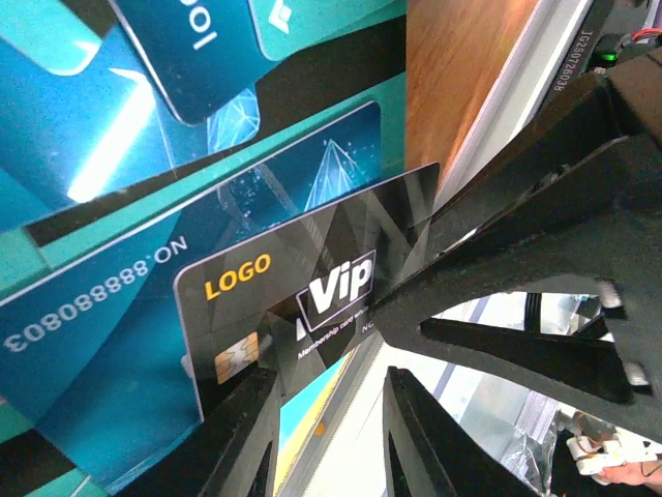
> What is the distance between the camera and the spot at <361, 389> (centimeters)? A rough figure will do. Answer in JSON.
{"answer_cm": 15}
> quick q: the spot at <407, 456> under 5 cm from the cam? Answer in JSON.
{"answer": false}
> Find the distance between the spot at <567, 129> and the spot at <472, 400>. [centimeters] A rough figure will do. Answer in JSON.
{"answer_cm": 22}
